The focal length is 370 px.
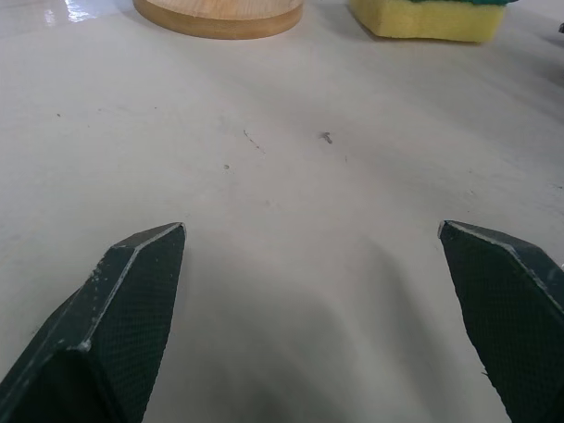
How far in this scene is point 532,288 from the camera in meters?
0.064

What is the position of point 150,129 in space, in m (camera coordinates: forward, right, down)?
(0.159, -0.057, -0.036)

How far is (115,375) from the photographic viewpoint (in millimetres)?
61

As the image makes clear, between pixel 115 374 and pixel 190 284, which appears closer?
pixel 115 374

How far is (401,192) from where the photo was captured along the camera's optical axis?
0.147 m

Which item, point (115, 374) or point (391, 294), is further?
point (391, 294)

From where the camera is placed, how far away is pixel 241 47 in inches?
8.89

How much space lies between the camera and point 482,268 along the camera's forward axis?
0.263 ft

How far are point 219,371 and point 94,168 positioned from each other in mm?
92

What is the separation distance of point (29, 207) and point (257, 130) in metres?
0.093

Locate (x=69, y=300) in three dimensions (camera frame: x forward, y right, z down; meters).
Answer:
(0.062, -0.036, 0.015)

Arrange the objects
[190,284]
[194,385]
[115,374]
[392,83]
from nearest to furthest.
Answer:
1. [115,374]
2. [194,385]
3. [190,284]
4. [392,83]

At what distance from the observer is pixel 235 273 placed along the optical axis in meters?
0.114

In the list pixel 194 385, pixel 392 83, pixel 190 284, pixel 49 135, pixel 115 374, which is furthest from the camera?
pixel 392 83

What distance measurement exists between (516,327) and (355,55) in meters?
0.205

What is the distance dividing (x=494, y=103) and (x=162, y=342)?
215 mm

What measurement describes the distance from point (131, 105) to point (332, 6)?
20.0 cm

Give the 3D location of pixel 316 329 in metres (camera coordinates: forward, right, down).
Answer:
(0.104, 0.010, 0.034)

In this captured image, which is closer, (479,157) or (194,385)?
(194,385)

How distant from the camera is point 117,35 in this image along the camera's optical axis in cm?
21.9

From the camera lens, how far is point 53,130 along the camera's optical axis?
0.152 m

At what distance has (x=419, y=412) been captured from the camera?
0.091 m

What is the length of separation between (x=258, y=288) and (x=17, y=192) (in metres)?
0.093
